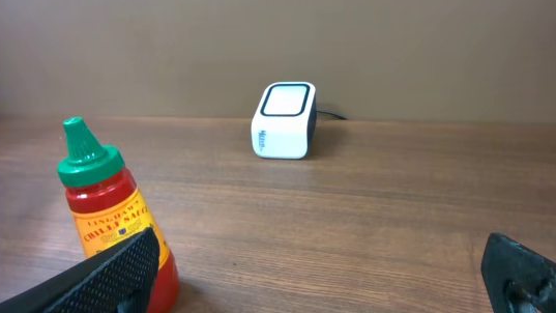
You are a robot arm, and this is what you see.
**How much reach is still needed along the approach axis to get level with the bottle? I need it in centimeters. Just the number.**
11.9

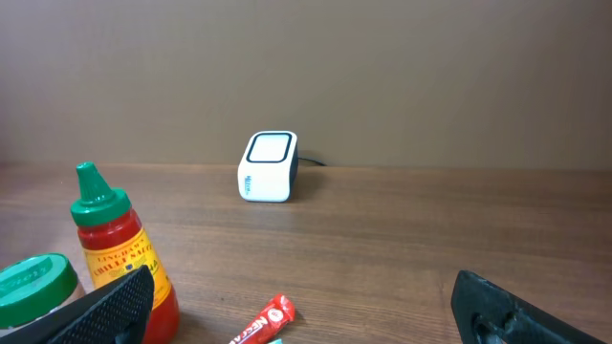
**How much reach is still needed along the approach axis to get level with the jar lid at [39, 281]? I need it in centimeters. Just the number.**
12.6

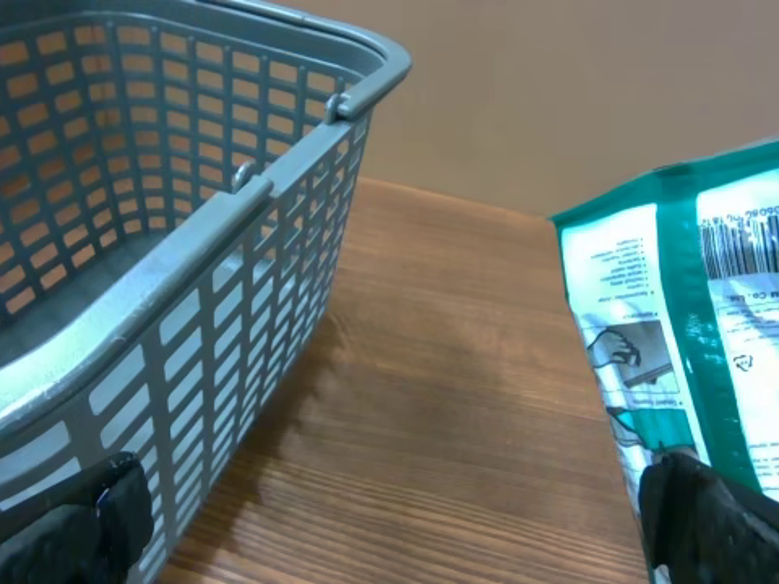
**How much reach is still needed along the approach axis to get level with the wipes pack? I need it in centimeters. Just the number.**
15.8

